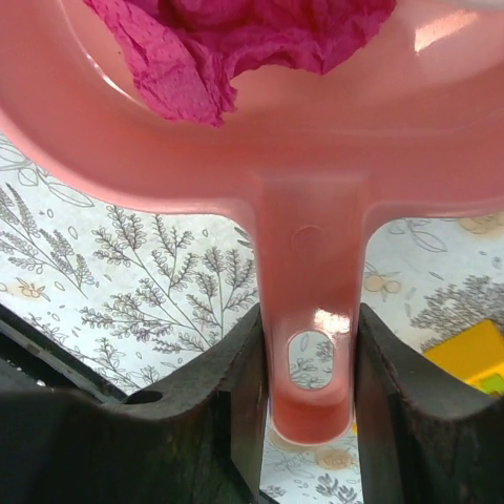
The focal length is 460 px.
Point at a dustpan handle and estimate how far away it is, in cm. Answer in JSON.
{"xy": [311, 215], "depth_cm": 11.0}
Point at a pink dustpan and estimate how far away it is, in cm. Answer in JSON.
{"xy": [484, 102], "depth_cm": 12.0}
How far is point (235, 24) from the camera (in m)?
0.11
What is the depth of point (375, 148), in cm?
12.3
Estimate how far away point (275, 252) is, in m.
0.11
